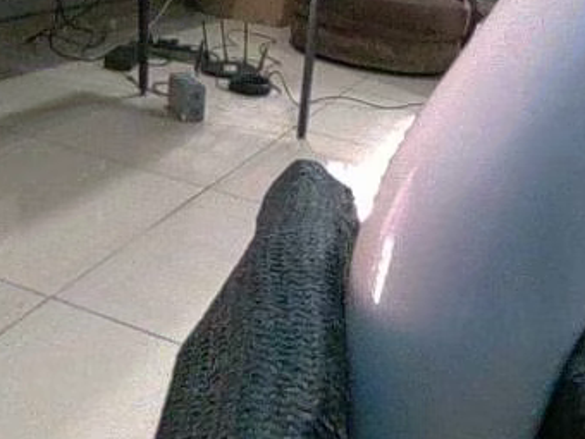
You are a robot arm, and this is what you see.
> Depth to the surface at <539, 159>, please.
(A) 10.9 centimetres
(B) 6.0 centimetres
(B) 6.0 centimetres
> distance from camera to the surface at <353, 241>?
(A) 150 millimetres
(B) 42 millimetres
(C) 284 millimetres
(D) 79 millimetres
(D) 79 millimetres
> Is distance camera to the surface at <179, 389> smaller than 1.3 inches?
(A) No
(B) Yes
(A) No
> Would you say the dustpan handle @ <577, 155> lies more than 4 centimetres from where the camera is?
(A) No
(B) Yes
(B) Yes
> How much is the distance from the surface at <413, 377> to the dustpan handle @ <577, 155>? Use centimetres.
2.5 centimetres.
